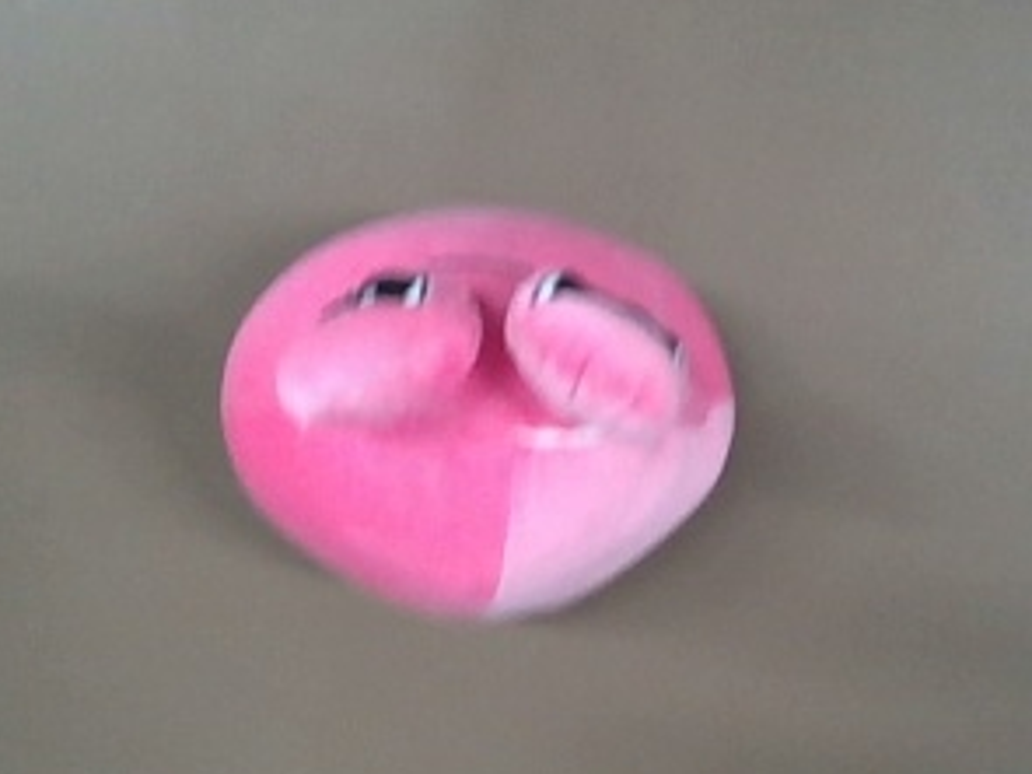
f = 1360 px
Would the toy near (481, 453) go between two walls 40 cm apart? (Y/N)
Y
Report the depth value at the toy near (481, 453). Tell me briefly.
The camera is separated from the toy near (481, 453) by 41.6 cm.
